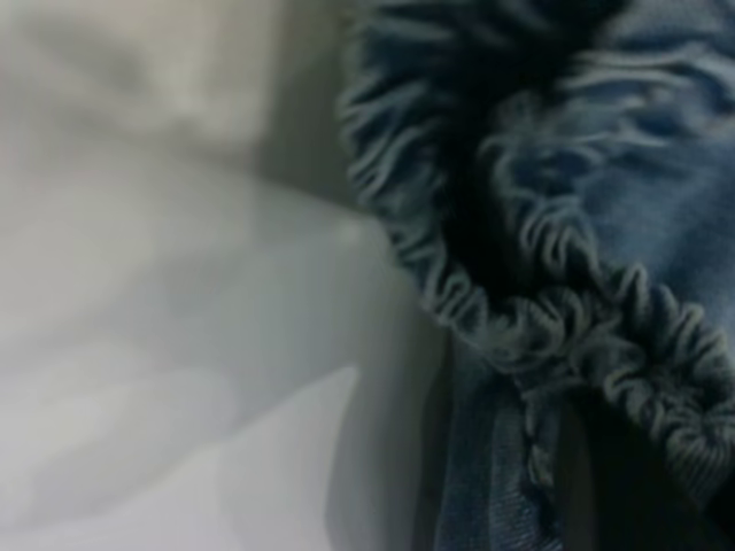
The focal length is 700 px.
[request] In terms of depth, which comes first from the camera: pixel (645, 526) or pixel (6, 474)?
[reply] pixel (645, 526)
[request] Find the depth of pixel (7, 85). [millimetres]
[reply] 91
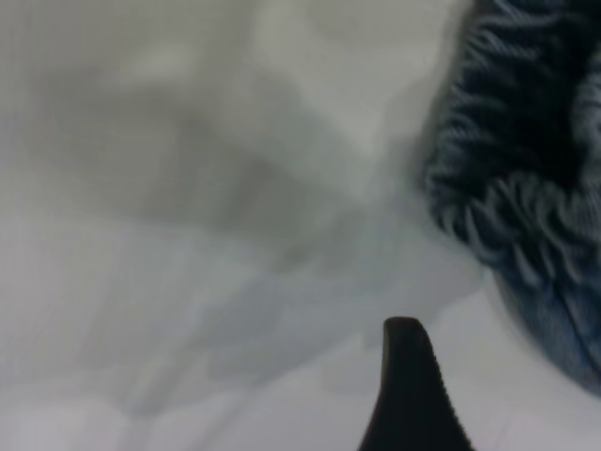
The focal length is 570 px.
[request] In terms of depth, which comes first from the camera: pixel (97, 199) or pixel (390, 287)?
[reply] pixel (97, 199)
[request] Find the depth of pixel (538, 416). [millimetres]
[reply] 225
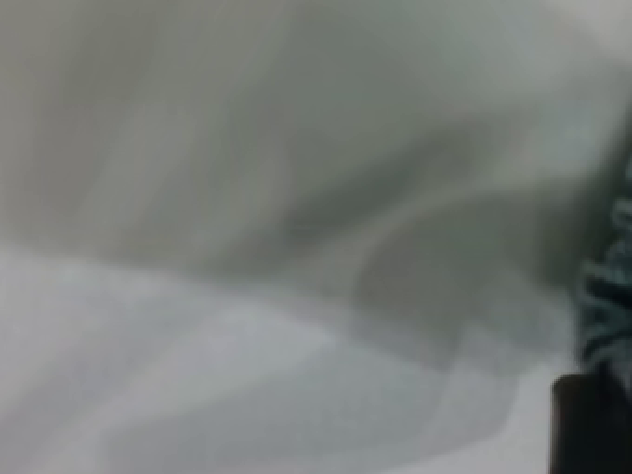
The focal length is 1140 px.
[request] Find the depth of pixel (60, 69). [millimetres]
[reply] 101
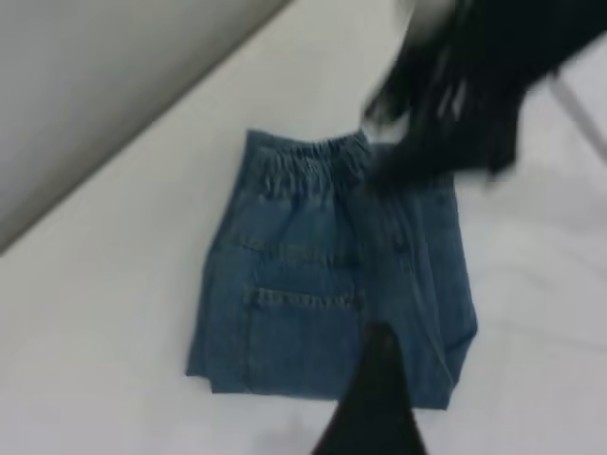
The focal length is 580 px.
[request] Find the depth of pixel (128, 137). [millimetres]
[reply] 666
